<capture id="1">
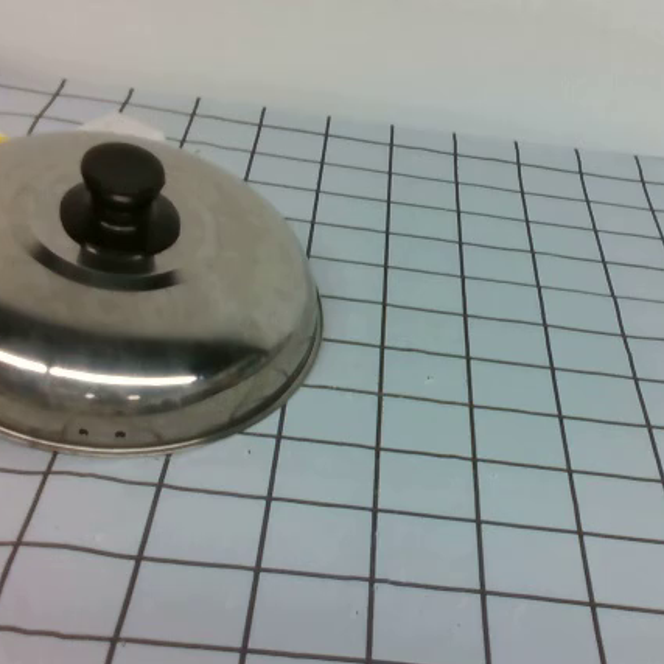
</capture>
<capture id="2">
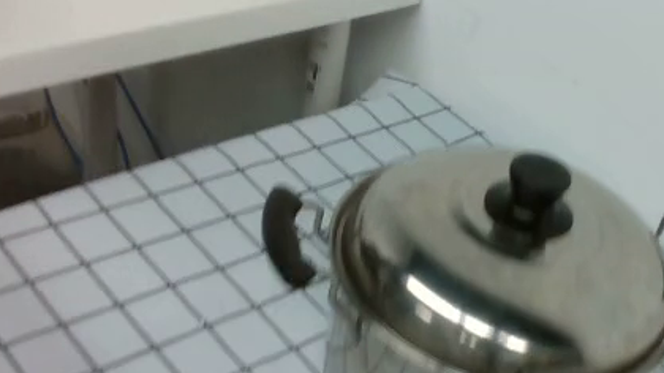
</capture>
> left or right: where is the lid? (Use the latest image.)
Right.
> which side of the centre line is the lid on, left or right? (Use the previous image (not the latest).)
Left.
